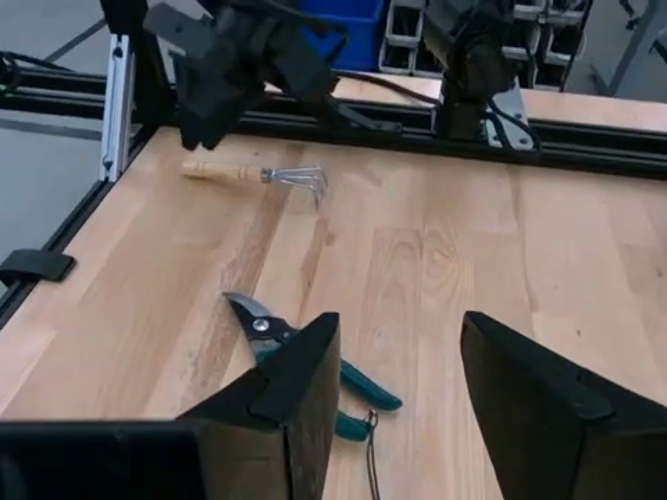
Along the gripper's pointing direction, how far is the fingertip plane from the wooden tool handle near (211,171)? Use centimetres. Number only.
38.0
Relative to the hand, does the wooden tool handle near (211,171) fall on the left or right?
left
